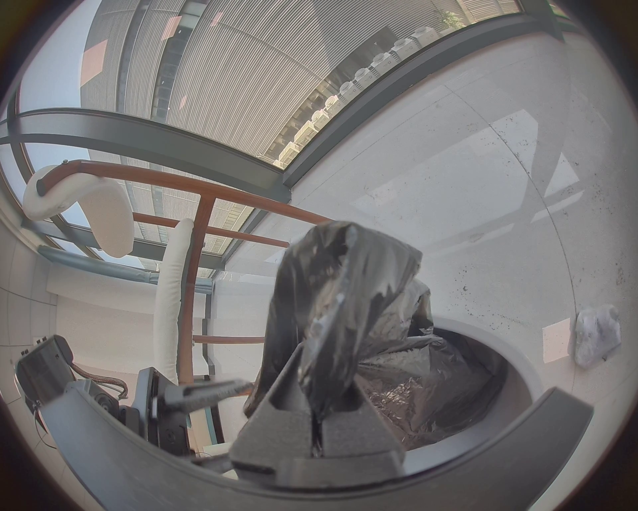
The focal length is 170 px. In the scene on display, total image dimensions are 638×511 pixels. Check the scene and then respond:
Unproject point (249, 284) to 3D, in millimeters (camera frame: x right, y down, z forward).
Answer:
(-448, 188, 1091)

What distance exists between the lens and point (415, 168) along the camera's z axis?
1.202 ft

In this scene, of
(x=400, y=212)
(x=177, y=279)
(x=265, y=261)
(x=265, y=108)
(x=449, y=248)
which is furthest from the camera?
(x=265, y=261)

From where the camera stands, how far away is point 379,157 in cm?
45.4

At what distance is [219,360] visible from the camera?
1.57 m

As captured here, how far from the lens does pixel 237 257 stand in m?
1.43

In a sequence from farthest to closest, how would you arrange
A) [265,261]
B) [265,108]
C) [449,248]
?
[265,261] > [265,108] > [449,248]

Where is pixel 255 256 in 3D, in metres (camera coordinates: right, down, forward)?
(-0.388, -0.003, 1.063)

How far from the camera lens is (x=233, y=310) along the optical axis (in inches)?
51.91

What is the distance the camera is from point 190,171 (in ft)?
1.77

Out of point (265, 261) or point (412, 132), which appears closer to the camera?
point (412, 132)

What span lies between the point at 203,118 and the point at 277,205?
0.56 metres

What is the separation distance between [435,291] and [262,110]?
2.577ft

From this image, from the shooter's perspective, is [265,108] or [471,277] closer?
[471,277]

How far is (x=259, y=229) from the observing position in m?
1.10

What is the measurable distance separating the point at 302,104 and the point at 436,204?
23.73 inches

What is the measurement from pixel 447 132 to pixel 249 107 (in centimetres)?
63.4

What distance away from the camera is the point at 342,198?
55.0cm

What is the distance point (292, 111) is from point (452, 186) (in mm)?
625

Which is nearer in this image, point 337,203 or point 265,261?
point 337,203

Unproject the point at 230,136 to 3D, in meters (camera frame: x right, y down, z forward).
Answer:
(-0.357, -0.502, 0.580)

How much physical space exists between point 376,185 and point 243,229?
3.486 feet

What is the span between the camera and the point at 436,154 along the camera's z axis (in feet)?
1.06
